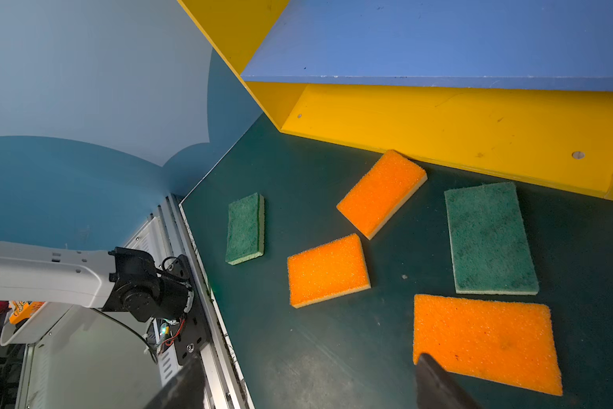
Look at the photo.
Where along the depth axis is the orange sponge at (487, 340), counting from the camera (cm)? 25.5 cm.
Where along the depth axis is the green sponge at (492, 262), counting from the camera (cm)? 27.8 cm.
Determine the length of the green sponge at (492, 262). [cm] 11.6 cm.
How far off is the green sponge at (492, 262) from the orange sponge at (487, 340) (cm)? 7.3 cm.
